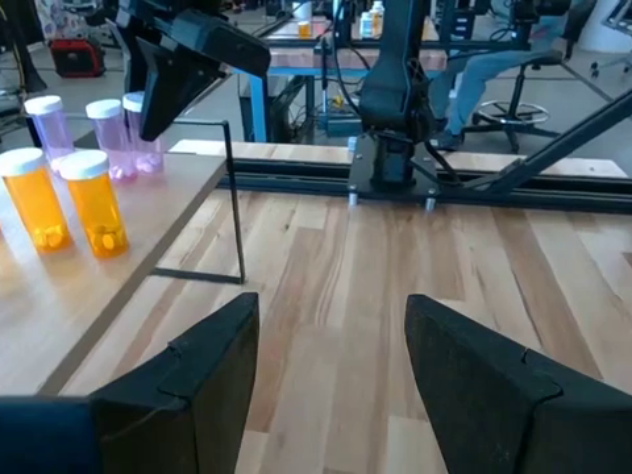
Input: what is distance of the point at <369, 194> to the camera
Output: 59.8 cm
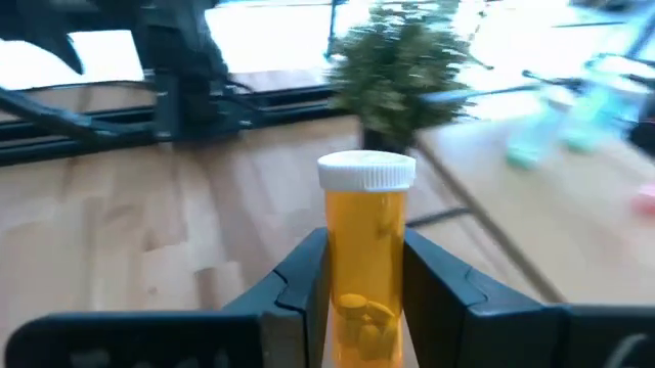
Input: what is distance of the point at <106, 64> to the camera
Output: 57.9 cm
